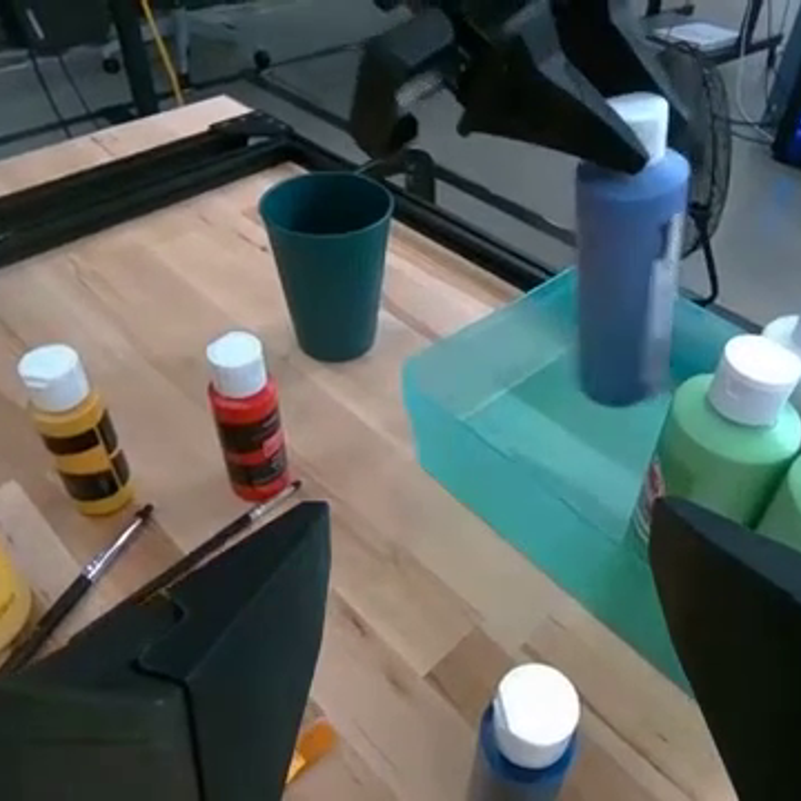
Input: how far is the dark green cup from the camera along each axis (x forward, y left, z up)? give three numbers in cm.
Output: (48.1, 7.2, 12.7)
